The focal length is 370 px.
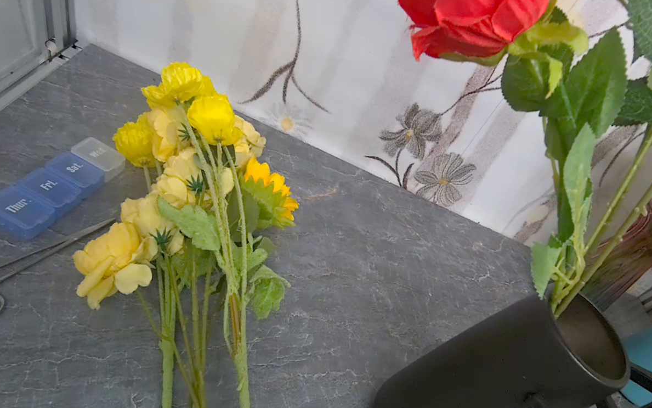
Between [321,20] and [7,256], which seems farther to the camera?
[321,20]

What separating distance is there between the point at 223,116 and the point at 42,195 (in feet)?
0.538

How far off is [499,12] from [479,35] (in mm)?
12

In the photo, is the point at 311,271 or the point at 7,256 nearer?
the point at 7,256

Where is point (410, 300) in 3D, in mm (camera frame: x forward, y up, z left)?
(458, -117, -111)

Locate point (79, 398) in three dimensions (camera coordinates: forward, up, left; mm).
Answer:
(270, -131, 175)

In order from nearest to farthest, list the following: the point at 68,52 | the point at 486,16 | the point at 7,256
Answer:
1. the point at 486,16
2. the point at 7,256
3. the point at 68,52

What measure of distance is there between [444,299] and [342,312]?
166 mm

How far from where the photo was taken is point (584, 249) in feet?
0.652

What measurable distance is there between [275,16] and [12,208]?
35.8 centimetres

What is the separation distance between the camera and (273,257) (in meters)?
0.418

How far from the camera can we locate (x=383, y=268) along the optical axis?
0.476 meters

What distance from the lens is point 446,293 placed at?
1.614 feet

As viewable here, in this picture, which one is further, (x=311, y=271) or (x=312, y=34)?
(x=312, y=34)

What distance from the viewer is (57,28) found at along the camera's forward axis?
535 mm

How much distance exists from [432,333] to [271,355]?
208 mm

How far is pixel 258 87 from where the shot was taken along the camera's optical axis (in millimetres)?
574

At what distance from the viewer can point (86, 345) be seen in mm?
294

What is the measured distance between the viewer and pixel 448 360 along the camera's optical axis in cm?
26.3

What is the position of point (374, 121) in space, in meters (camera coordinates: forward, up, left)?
(0.588, 0.119, -0.080)

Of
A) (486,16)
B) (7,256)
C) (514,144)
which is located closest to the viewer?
(486,16)

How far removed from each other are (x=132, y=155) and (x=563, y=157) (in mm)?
389

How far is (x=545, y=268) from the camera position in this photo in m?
0.166
